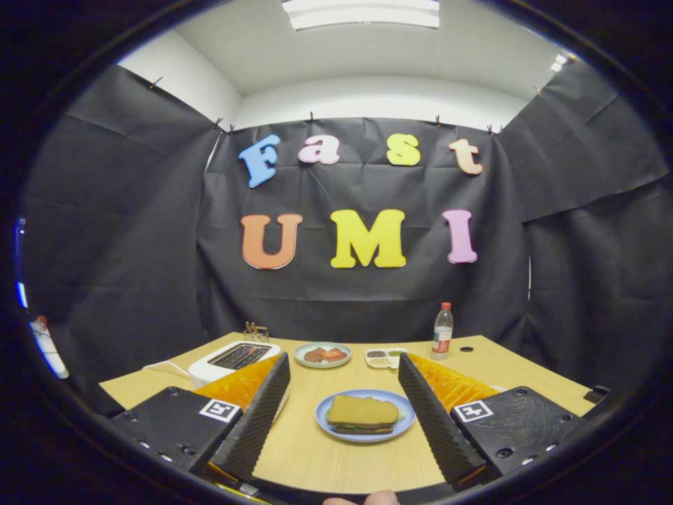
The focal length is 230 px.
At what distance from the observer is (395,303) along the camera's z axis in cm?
100.8

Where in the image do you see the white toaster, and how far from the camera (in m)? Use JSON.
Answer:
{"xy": [233, 360], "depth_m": 0.339}

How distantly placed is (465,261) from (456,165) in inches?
24.13

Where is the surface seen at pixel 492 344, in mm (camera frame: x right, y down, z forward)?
(624, 430, 675)

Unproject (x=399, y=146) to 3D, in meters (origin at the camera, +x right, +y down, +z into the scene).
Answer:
(0.343, -0.682, 1.100)

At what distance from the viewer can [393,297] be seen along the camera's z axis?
3.326 ft

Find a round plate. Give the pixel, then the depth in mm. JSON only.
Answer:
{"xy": [322, 354], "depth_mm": 713}

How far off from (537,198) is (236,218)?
1608mm

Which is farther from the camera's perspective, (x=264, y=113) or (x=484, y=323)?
(x=264, y=113)

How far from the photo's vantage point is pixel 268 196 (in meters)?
1.135

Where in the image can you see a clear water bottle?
[442, 331]

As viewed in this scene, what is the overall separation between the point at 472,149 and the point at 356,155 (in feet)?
2.333

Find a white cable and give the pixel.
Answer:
[182, 371]

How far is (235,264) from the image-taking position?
1.065m

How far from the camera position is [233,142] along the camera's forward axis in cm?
115.5

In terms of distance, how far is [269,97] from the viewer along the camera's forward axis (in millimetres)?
1329

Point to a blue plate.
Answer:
[336, 429]

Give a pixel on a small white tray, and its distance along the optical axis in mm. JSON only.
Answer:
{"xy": [385, 358], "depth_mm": 673}

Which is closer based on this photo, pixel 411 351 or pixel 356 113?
pixel 411 351

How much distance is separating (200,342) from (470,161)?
73.86 inches

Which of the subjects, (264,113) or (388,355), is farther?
(264,113)

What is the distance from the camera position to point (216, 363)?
302mm

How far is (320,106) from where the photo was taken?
1.228m
